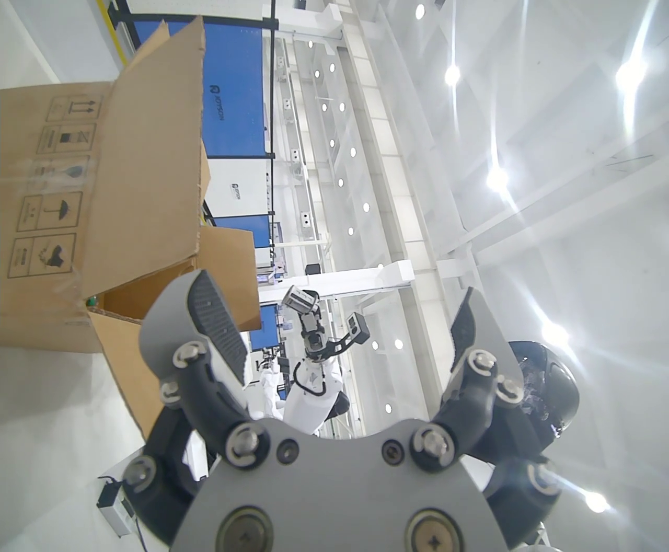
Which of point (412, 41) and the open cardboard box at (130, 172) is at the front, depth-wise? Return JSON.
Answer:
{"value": "open cardboard box at (130, 172)"}
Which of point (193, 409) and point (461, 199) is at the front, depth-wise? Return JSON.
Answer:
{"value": "point (193, 409)"}
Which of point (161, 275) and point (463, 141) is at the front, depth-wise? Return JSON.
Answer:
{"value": "point (161, 275)"}
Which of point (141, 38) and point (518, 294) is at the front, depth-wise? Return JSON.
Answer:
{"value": "point (141, 38)"}
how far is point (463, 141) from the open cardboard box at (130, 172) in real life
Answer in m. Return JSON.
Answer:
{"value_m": 5.2}
